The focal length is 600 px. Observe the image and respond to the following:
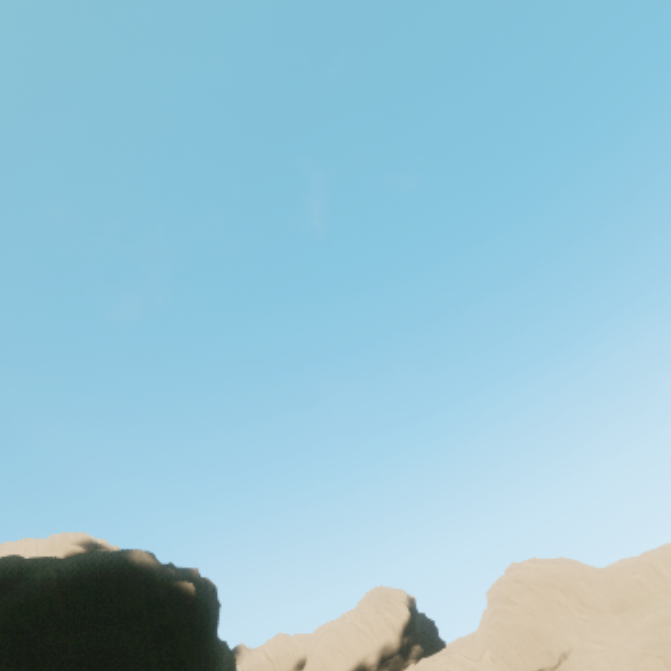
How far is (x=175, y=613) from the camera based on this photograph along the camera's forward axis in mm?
23503

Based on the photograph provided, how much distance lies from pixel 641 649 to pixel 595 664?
192 inches

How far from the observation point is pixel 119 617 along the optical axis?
73.7 feet

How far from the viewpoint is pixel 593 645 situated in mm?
61496

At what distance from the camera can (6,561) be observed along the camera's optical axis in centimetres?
2834

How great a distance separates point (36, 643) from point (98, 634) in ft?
7.48

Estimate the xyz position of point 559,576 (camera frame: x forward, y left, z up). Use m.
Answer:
(70.00, -26.32, -26.54)

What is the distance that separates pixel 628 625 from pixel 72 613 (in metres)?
57.1

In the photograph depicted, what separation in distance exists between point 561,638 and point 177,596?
5422 cm

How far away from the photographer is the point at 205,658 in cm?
2342

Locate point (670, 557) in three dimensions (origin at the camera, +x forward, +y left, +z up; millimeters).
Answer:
(62420, -35587, -22595)

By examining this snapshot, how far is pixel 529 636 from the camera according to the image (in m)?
66.6

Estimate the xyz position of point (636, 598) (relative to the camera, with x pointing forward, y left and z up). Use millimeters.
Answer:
(61865, -31284, -26082)

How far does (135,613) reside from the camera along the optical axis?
22.7 m

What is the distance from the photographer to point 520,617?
228 ft

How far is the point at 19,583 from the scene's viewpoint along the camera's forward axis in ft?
81.8
